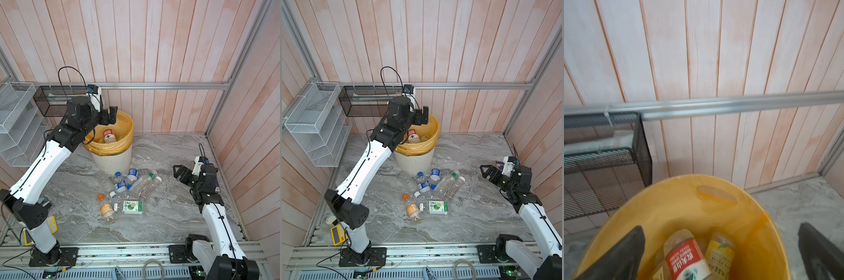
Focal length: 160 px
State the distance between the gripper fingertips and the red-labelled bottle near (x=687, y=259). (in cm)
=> 19.5 cm
